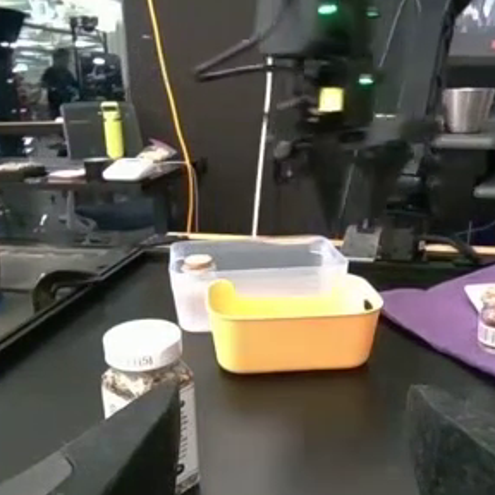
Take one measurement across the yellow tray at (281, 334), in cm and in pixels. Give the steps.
Actual span ≈ 14.2 cm
Opposite edges: (212, 327), (377, 321)
Apparent span = √((377 − 212)² + (327 − 321)²) = 165 px
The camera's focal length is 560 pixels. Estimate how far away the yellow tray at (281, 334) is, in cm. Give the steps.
Depth = focal length × actual span / apparent span = 560 × 14.2 / 165 = 48.2 cm
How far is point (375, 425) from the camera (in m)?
0.419
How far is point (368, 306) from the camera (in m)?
0.510
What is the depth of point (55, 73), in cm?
348.6
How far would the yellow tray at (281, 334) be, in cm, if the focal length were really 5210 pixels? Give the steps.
Depth = focal length × actual span / apparent span = 5210 × 14.2 / 165 = 448.4 cm
